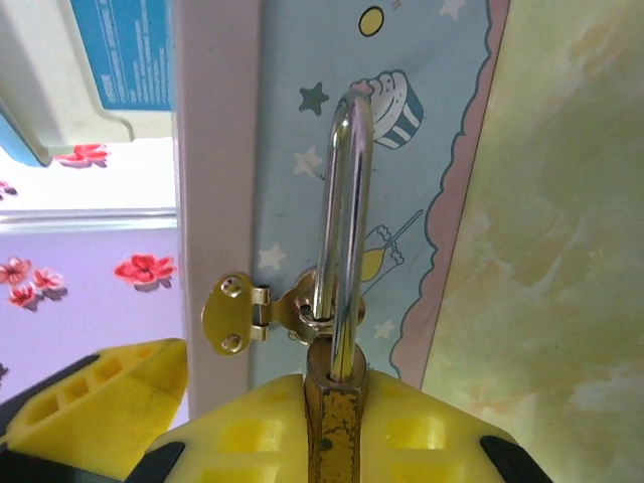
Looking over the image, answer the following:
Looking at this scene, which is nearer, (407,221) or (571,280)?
(571,280)

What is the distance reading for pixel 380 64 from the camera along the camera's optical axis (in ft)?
0.289

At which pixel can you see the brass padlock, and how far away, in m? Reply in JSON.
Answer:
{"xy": [340, 433], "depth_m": 0.078}

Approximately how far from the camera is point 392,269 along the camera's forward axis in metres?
0.111

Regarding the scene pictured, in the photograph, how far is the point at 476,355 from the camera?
109 millimetres

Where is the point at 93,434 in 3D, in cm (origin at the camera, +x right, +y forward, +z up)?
(-8.3, 13.9, -6.9)

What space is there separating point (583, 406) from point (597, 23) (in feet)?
0.247

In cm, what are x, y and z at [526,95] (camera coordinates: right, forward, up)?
(4.6, 8.9, 3.4)

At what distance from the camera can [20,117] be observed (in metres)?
0.236

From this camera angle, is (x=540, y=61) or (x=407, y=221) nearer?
(x=540, y=61)

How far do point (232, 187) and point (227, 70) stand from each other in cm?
2.5

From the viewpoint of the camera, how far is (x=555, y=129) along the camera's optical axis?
3.23 inches

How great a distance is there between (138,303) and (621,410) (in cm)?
84.9

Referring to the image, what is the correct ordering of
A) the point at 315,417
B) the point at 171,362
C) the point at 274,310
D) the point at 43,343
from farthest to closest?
the point at 43,343 > the point at 171,362 > the point at 274,310 > the point at 315,417

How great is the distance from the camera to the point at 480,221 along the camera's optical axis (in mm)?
104

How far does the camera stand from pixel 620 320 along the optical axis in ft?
0.236

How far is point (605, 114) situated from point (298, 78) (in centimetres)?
6.1

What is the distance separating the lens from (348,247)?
8.3cm
